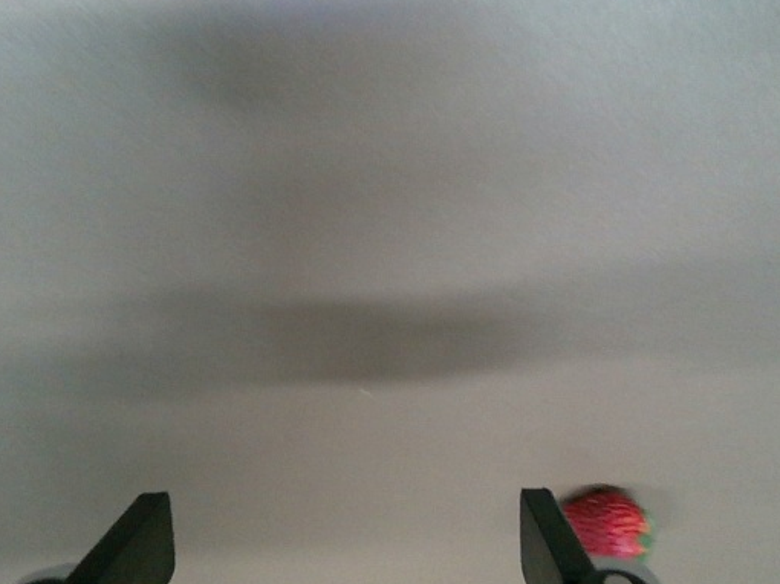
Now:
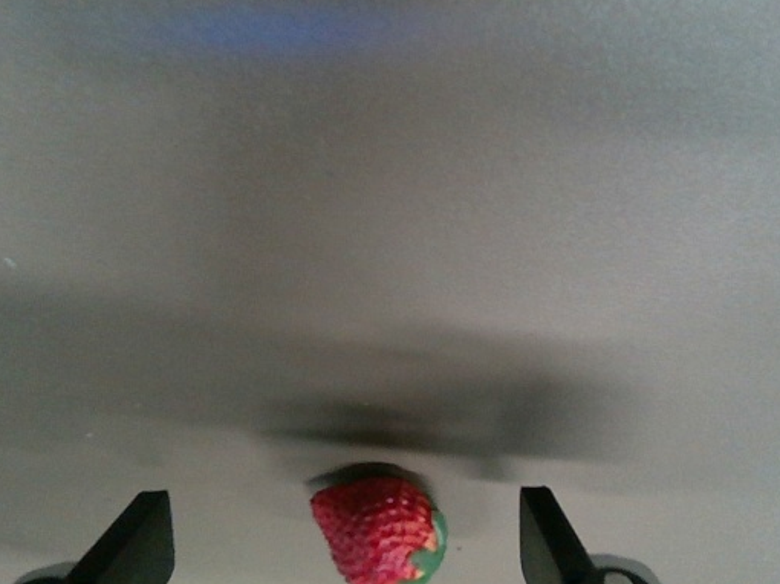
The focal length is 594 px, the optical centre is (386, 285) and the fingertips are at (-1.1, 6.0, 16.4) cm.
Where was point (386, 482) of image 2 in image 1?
[605, 494]
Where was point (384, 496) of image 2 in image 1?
[607, 502]
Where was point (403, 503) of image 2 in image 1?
[621, 506]
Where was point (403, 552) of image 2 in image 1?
[629, 536]
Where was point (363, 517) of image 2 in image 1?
[597, 517]
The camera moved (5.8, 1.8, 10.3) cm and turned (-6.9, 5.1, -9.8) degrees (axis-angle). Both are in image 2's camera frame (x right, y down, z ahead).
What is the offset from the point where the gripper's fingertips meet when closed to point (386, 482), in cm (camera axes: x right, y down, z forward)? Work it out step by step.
Same point in image 1: (605, 494)
Lens distortion: small
Without the rotation = (605, 494) rotated by (6.9, -5.1, 9.8) degrees = (510, 440)
Parallax in x = 510 - 386 = 124 px
Pixels from centre = 510 - 386 = 124 px
Depth = (focal length · move right - pixels from centre · move ahead) / parallax = (594 · 5.8 - 124 · 10.3) / 124 = (3445.2 - 1277.2) / 124 = 2168 / 124 = 17.5 cm
Right of the camera = (x - centre x) · depth / focal length = (386 - 386) · 17.5 / 594 = 0.0 cm
Down from the camera = (y - centre y) · depth / focal length = (482 - 285) · 17.5 / 594 = 5.8 cm
From the fingertips = (right, down, depth) - fingertips = (0.0, 5.8, 17.5) - (-1.1, 6.0, 16.4) = (1.1, -0.2, 1.1) cm
If I closed now, would that point be between the fingertips? maybe
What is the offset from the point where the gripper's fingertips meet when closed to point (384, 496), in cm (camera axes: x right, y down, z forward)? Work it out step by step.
Same point in image 1: (607, 502)
Lens distortion: small
Without the rotation = (607, 502) rotated by (6.9, -5.1, 9.8) degrees = (510, 447)
Parallax in x = 510 - 384 = 126 px
Pixels from centre = 510 - 386 = 124 px
Depth = (focal length · move right - pixels from centre · move ahead) / parallax = (594 · 5.8 - 124 · 10.3) / 126 = (3445.2 - 1277.2) / 126 = 2168 / 126 = 17.2 cm
Right of the camera = (x - centre x) · depth / focal length = (384 - 386) · 17.2 / 594 = -0.1 cm
Down from the camera = (y - centre y) · depth / focal length = (496 - 285) · 17.2 / 594 = 6.1 cm
From the fingertips = (right, down, depth) - fingertips = (-0.1, 6.1, 17.2) - (-1.1, 6.0, 16.4) = (1.0, 0.1, 0.8) cm
If I closed now, would that point be between the fingertips? maybe
